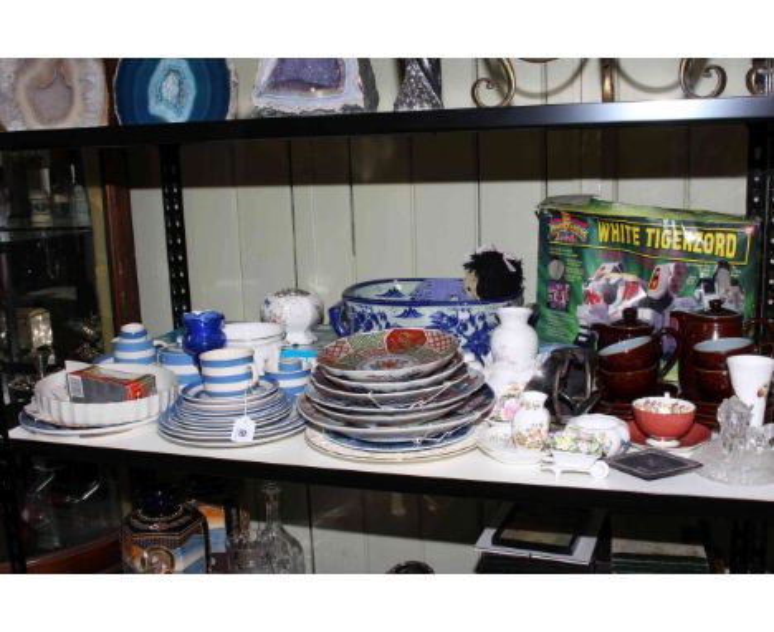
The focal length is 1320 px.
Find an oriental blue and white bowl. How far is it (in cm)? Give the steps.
Location: (419, 310)
Edges: (334, 305), (518, 305)
Apparent size = 518 - 334 = 184 px
Actual size ≈ 30.9 cm
Distance = focal length · actual size / apparent size = 1320 · 30.9 / 184 = 221.7 cm
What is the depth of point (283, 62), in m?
2.170
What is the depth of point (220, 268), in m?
2.682
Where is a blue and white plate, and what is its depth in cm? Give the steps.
Location: (399, 407)
Edges: (315, 402), (480, 387)
Apparent size = √((480 - 315)² + (402 - 387)²) = 166 px
Actual size ≈ 25.8 cm
Distance = focal length · actual size / apparent size = 1320 · 25.8 / 166 = 205.2 cm
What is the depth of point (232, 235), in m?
2.655
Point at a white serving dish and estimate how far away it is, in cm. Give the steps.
Location: (105, 412)
Edges: (35, 402), (176, 392)
Apparent size = √((176 - 35)² + (402 - 392)²) = 141 px
Actual size ≈ 23.4 cm
Distance = focal length · actual size / apparent size = 1320 · 23.4 / 141 = 219.1 cm
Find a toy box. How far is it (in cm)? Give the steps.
Location: (637, 263)
Edges: (538, 272), (758, 255)
Apparent size = √((758 - 538)² + (272 - 255)²) = 221 px
Actual size ≈ 35.7 cm
Distance = focal length · actual size / apparent size = 1320 · 35.7 / 221 = 213.2 cm
